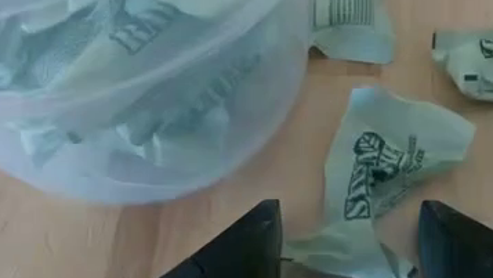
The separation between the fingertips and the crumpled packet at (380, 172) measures 1.4 centimeters.
